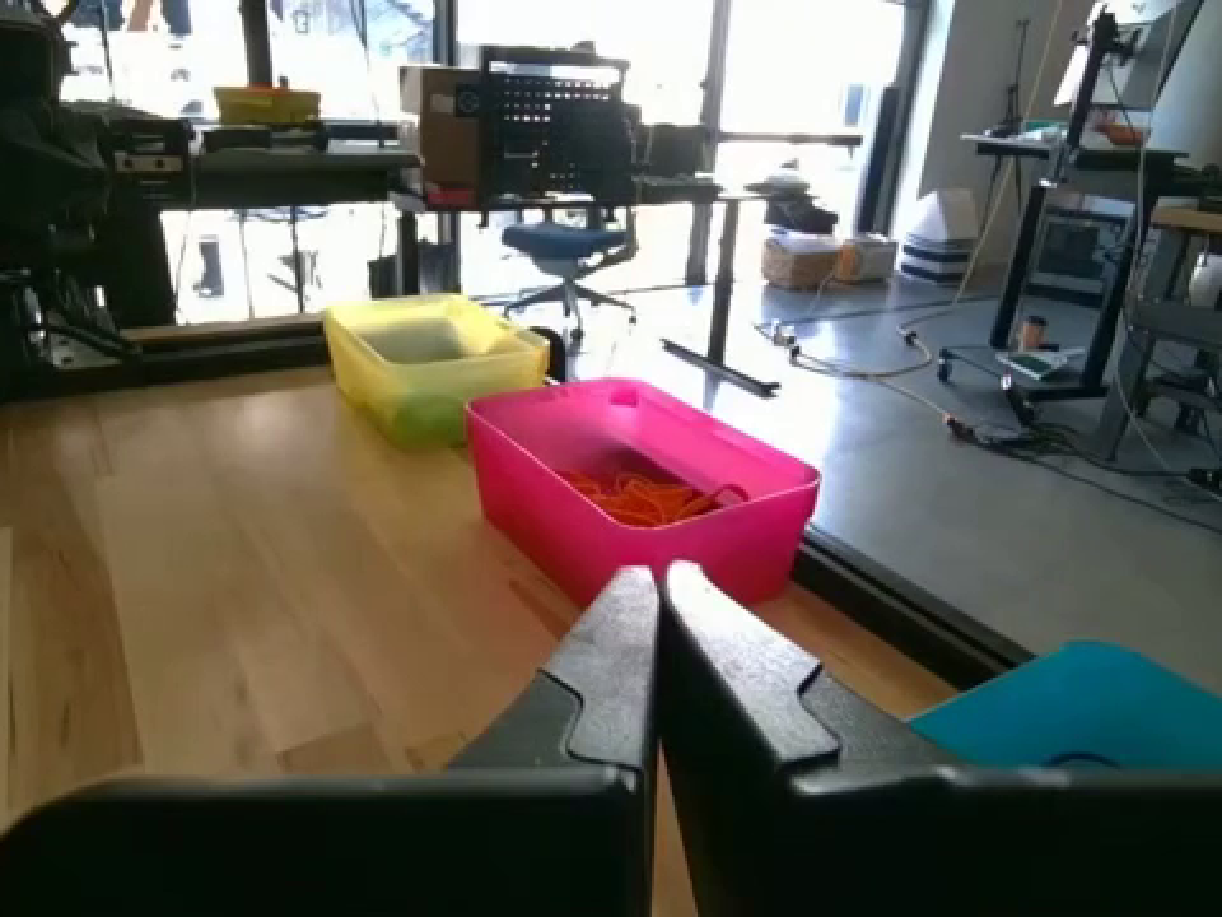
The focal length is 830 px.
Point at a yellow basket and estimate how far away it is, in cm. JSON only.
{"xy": [250, 103], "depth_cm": 137.6}
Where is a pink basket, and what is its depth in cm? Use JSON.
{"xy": [602, 429], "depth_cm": 55.3}
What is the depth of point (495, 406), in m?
0.50
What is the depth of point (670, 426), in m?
0.52
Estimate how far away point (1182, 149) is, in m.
2.62
